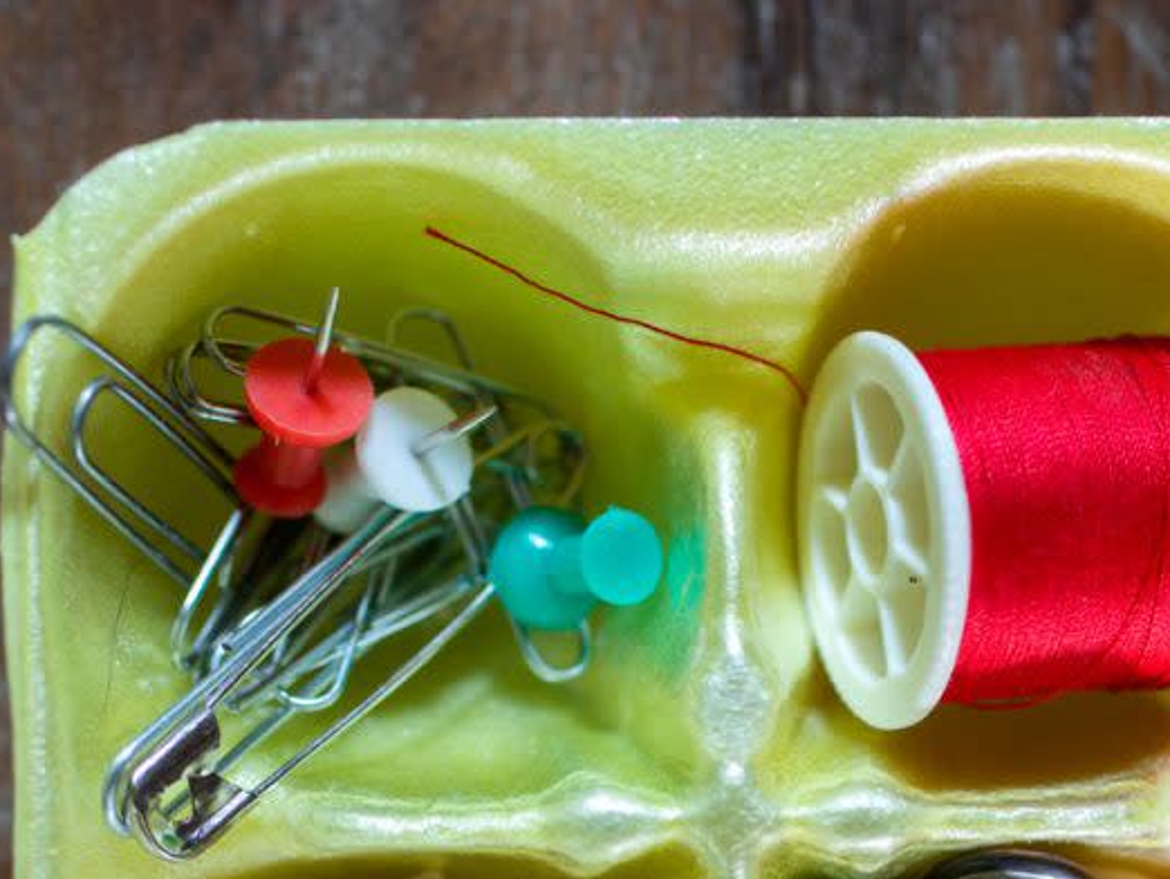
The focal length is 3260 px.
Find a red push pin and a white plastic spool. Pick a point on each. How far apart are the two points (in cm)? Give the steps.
Red push pin: at (299, 418), depth: about 23.6 cm
White plastic spool: at (931, 523), depth: about 23.5 cm
Offset in the image plane: about 4.6 cm
Depth offset = 23.6 - 23.5 = 0.1 cm
Distance = sqrt(offset in the image plane^2 + depth offset^2) = sqrt(4.6^2 + 0.1^2) = 4.6 cm
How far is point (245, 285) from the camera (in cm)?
25.1
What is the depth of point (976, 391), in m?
0.234
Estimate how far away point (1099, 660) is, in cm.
24.3
